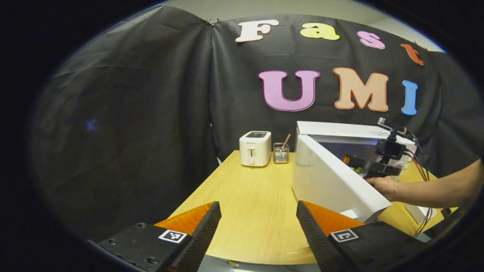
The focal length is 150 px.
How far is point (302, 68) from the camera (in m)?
0.697
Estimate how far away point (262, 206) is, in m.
0.443
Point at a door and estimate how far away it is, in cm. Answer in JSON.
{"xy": [332, 182], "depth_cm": 25.2}
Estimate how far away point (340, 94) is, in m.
0.703
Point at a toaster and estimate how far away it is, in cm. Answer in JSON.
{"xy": [255, 147], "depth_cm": 67.5}
